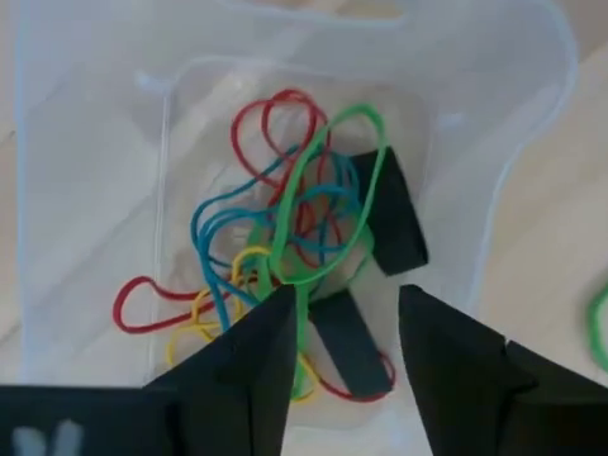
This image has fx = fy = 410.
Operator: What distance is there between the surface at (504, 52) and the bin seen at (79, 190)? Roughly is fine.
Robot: 8 inches
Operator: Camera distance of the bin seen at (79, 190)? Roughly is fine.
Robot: 7 inches
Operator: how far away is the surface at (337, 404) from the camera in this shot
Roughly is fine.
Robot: 8 inches
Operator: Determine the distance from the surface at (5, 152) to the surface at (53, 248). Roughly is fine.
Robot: 2 inches
